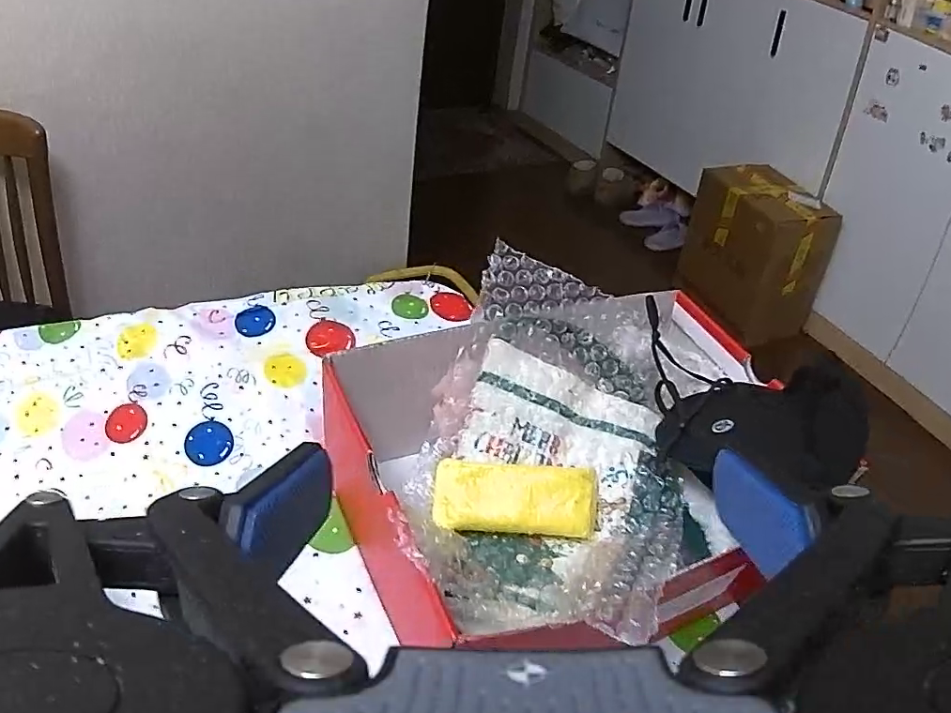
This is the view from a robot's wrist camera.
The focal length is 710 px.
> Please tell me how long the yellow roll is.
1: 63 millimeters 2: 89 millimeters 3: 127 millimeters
2: 89 millimeters
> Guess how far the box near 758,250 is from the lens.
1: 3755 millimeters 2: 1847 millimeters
2: 1847 millimeters
